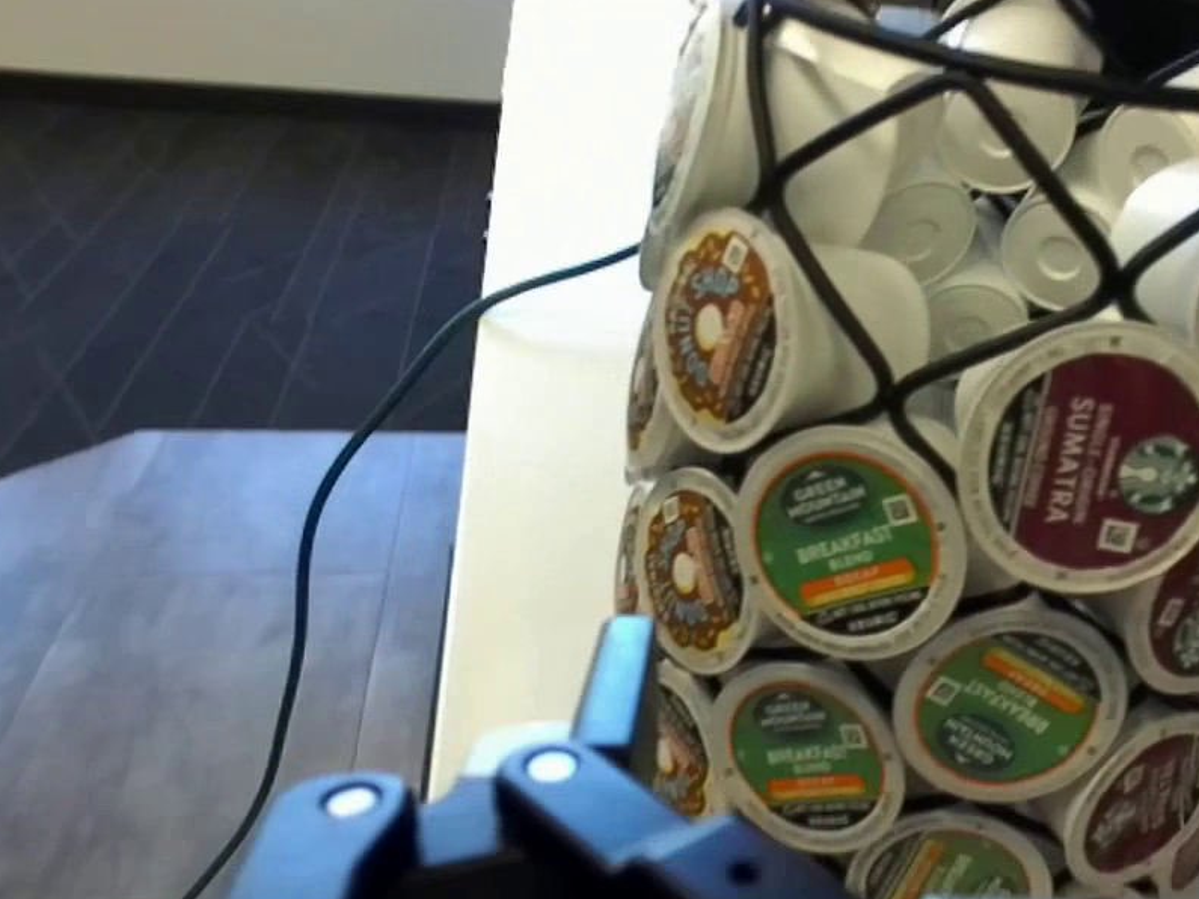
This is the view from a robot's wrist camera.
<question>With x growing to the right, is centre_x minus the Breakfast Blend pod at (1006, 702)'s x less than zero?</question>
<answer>yes</answer>
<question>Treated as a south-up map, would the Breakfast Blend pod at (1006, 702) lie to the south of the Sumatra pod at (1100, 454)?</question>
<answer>no</answer>
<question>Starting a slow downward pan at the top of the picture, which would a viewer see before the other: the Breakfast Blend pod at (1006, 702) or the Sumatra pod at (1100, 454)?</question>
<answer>the Sumatra pod</answer>
